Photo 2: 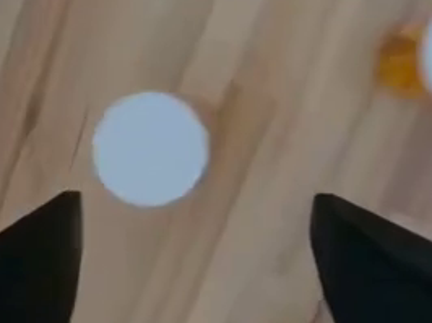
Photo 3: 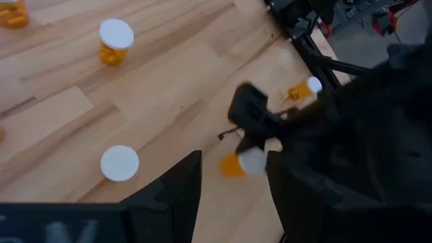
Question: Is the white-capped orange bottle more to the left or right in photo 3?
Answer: left

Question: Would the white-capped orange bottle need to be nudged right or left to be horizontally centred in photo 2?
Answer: right

